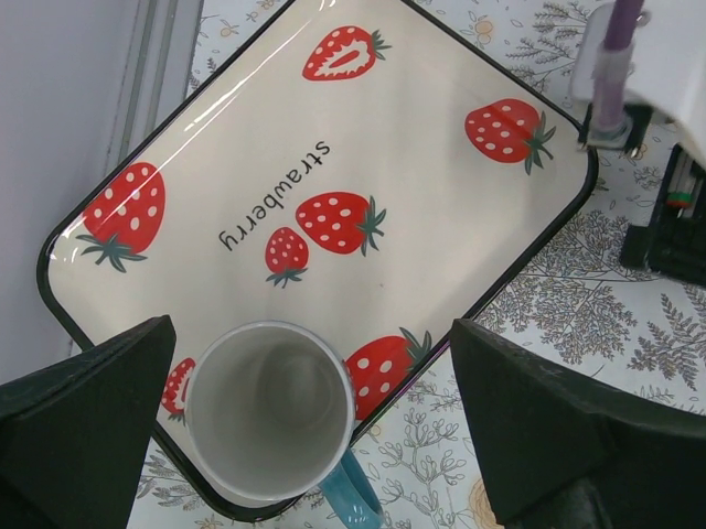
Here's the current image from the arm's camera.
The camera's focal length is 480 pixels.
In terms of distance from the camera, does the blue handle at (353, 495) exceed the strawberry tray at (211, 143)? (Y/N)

N

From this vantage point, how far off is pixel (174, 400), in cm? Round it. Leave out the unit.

32

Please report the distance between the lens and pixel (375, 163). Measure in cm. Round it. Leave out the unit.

35

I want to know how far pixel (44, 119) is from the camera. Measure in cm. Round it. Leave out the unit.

34

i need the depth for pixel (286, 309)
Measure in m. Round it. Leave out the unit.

0.33

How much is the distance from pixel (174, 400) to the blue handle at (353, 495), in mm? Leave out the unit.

159

